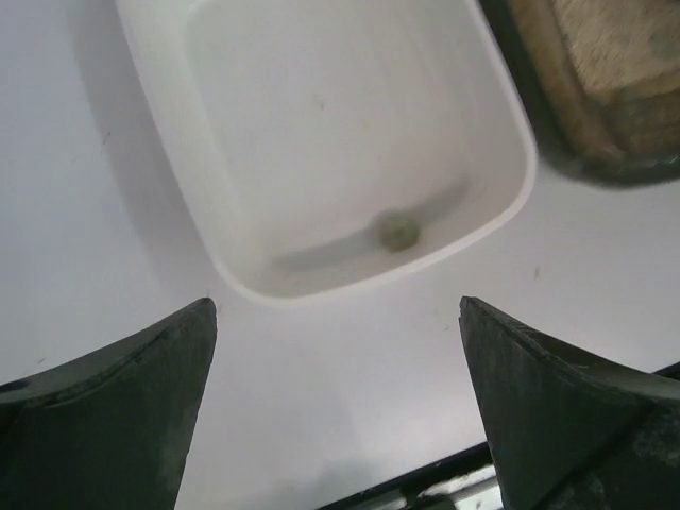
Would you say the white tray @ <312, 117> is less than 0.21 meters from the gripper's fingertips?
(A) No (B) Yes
(A) No

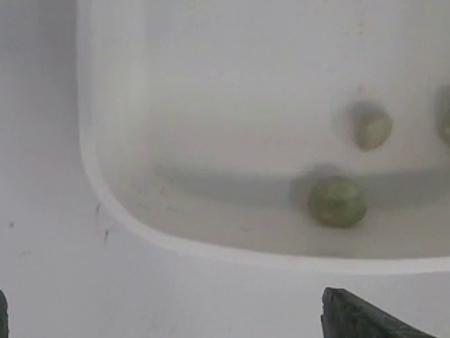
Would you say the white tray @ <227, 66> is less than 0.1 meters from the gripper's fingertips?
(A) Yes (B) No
(B) No

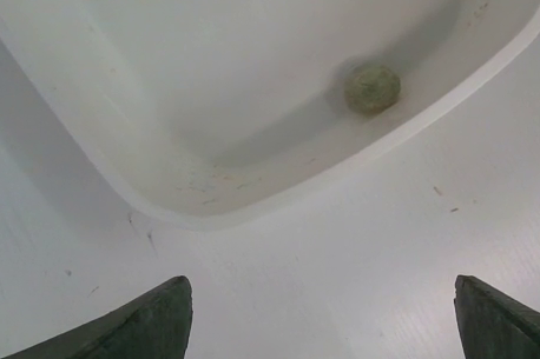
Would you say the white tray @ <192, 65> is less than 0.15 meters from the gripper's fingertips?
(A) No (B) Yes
(A) No

